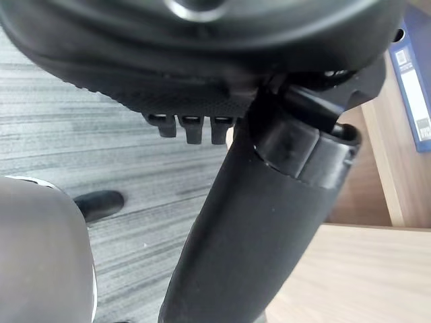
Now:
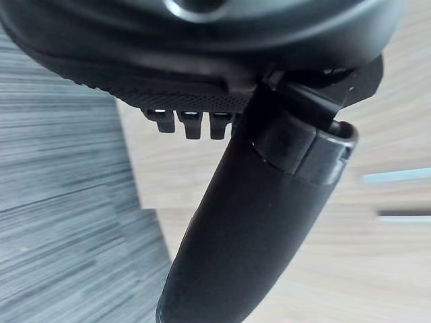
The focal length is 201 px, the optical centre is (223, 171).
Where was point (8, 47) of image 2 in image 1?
hidden
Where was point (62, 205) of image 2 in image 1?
[174, 211]
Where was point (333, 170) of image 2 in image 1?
on the gripper
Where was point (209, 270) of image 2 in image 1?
on the gripper
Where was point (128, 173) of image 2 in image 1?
hidden
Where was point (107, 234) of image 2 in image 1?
hidden
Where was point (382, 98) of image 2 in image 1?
out of view
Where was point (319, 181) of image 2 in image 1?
on the gripper
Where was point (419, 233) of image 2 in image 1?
out of view
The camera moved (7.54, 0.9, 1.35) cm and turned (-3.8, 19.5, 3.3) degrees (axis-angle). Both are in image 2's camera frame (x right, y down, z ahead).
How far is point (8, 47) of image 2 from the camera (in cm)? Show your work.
Match in image 1: hidden, so can't triangulate
Estimated depth ≈ 47.2 cm
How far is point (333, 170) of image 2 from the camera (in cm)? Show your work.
Match in image 1: it moves with the camera, so can't triangulate
Estimated depth ≈ 5.5 cm
